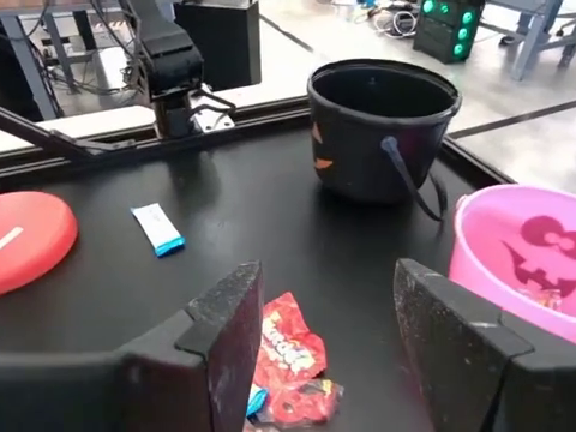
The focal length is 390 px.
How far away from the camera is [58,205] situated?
0.46m

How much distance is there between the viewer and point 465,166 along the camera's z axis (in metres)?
0.55

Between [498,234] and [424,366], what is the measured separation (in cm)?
32.0

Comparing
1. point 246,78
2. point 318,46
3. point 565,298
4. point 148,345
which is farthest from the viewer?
point 318,46

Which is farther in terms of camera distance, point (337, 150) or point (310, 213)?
point (310, 213)

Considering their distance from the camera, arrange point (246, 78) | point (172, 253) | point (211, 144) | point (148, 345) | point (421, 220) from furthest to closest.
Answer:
point (246, 78) > point (211, 144) > point (421, 220) > point (172, 253) > point (148, 345)

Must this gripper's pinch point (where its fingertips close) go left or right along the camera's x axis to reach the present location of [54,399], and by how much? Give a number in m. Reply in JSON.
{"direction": "left", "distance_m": 0.033}

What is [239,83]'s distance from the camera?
2.44m

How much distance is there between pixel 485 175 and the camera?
52.3cm

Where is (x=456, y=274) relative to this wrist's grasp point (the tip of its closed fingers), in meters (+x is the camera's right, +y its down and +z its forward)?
(0.121, 0.028, 0.197)

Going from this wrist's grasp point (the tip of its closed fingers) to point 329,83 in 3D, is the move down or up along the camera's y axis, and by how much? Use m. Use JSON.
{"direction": "up", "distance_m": 0.189}

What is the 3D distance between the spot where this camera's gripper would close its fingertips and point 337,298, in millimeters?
288

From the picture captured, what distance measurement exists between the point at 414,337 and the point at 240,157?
51.2 centimetres

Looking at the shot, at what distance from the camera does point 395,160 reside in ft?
1.33

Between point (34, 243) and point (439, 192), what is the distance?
0.48 meters

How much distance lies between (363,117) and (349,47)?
10.728 ft

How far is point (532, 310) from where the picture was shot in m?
0.25

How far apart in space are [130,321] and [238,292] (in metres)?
0.33

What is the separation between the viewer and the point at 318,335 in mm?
356

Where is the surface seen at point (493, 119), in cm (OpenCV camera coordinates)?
(132.7, -62.3, 248.6)

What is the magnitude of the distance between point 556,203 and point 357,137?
19.2cm

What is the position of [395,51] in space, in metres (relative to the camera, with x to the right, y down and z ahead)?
(0.908, -1.396, 3.272)

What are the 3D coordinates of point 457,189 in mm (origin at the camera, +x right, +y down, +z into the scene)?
(231, -37, 528)

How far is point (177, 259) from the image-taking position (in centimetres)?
42.7

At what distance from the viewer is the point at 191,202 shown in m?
0.50

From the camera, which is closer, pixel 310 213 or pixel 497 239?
pixel 497 239

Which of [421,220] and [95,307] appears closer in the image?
[95,307]
